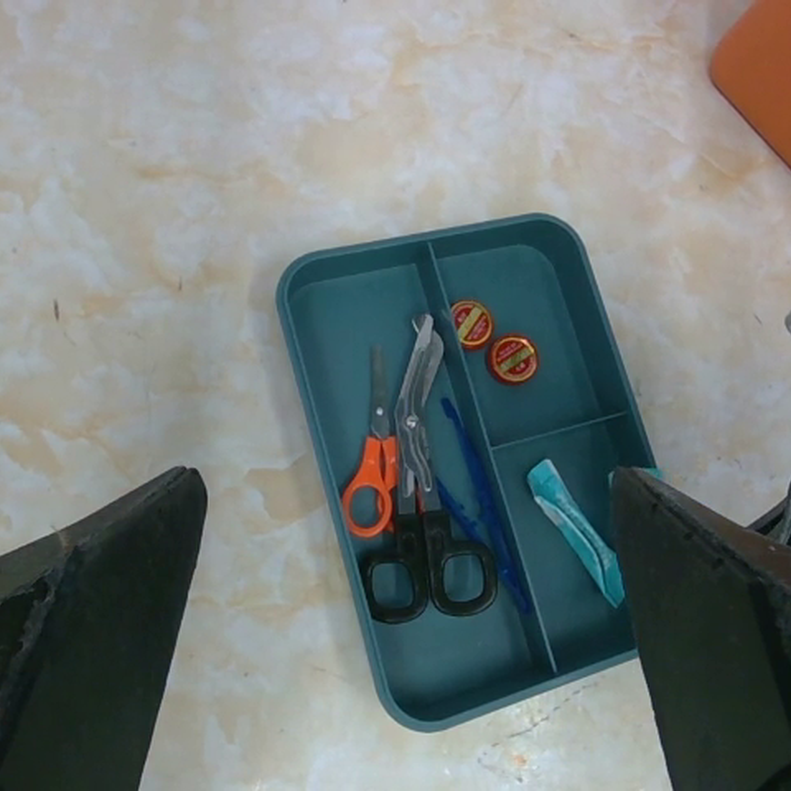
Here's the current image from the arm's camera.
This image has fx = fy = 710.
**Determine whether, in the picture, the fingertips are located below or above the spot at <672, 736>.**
Above.

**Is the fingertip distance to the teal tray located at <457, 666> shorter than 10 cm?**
No.

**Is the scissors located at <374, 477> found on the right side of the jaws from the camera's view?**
No.

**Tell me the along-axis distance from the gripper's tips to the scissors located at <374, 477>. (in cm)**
Approx. 10.4 cm.

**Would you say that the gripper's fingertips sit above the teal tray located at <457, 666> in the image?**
Yes.

